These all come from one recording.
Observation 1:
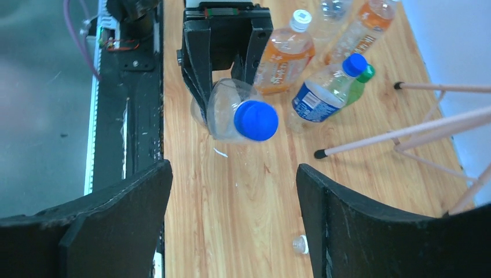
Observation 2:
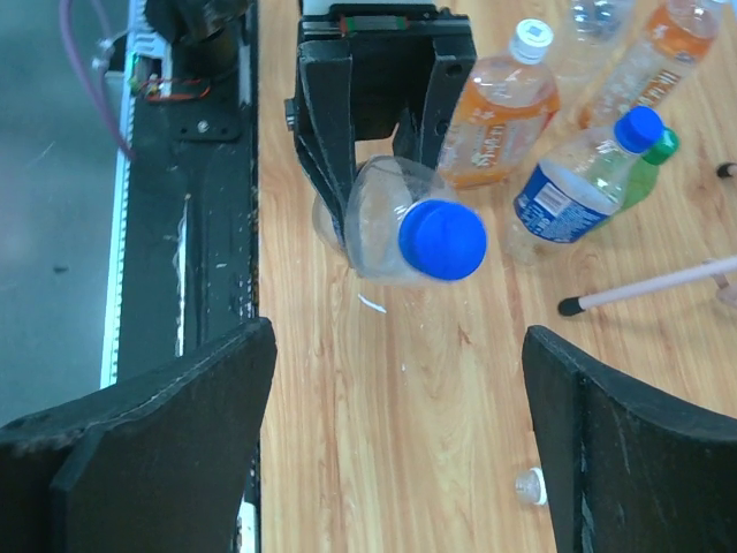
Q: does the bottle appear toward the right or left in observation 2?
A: right
